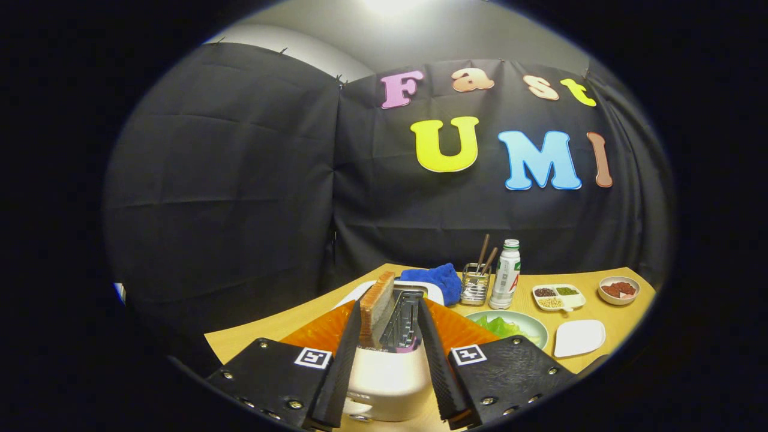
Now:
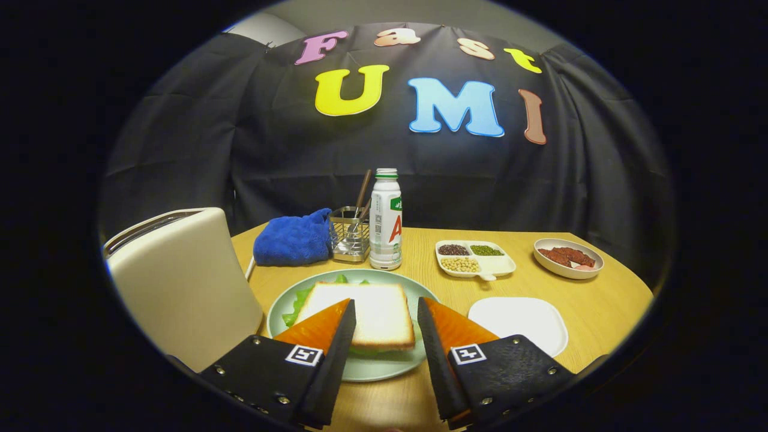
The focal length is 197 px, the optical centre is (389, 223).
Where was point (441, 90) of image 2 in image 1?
[527, 145]
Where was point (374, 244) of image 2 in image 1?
[497, 293]
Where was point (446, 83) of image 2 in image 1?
[529, 136]
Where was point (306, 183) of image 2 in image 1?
[416, 232]
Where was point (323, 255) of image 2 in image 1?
[456, 301]
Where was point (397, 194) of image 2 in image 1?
[518, 260]
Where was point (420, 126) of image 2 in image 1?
[515, 184]
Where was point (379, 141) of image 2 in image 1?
[481, 198]
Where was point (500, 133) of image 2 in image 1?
[578, 185]
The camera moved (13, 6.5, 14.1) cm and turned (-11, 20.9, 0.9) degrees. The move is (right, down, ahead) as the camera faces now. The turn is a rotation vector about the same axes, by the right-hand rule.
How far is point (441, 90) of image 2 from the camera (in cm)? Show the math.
Match in image 1: (527, 145)
Lens distortion: too large to triangulate
Depth by eye ~ 57.2 cm
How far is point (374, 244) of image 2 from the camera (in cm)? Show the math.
Match in image 1: (497, 293)
Lens distortion: too large to triangulate
Depth by eye ~ 35.3 cm
